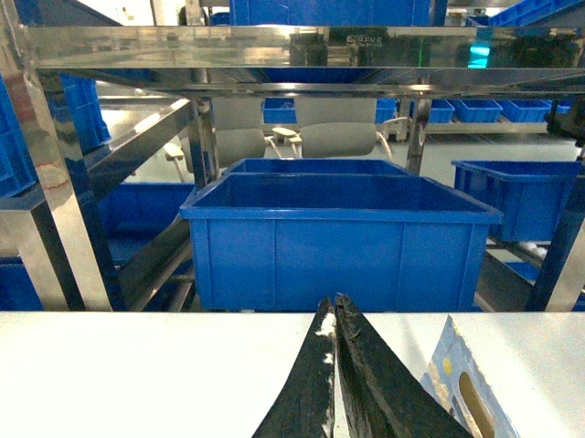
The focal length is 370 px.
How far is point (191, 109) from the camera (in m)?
1.022
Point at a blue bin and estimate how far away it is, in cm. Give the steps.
Pixel: (283, 242)
Opposite edges: (192, 242), (484, 242)
Apparent size = 484 − 192 = 292 px
Physical size ≈ 43.0 cm
Distance = focal length × physical size ÷ apparent size = 370 × 43.0 ÷ 292 = 54.5 cm
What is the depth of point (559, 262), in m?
0.484
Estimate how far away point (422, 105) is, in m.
1.035
